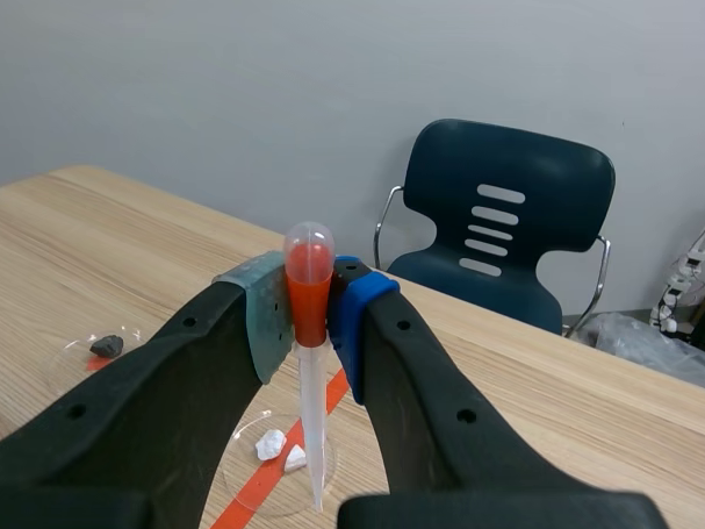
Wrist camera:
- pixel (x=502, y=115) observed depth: 1.14 meters.
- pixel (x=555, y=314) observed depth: 1.06 meters.
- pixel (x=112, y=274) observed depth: 0.56 meters.
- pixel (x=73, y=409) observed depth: 0.06 meters.
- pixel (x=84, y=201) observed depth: 0.71 meters.
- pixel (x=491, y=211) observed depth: 1.08 meters.
